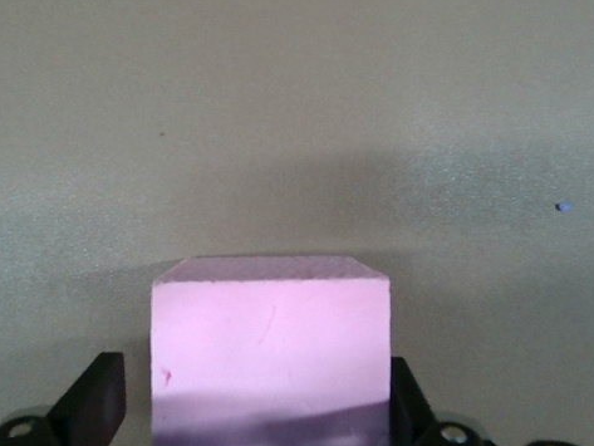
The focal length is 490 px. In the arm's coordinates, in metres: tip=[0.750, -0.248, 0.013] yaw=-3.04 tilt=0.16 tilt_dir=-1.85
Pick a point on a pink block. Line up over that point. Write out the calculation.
Pink block: pixel (271, 346)
Where the gripper would land: (252, 385)
Gap right in the image ≈ 0.006 m
Gap up in the image ≈ 0.023 m
Image right, in the arm's axes = (cos(yaw), sin(yaw)) = (cos(-3.04), sin(-3.04)) = (-0.995, -0.101)
Image up, in the arm's axes = (-sin(yaw), cos(yaw)) = (0.101, -0.995)
Move = gap right × image right + gap up × image up = 0.006 × (-0.995, -0.101) + 0.023 × (0.101, -0.995) = (-0.004, -0.023) m
New position = tip + move = (0.750, -0.248) + (-0.004, -0.023) = (0.746, -0.271) m
Distance to move = √((-0.004)² + (-0.023)²) = 0.023 m
Lined up to begin with (within 0.02 m)? 0.023 ≥ 0.02, so no
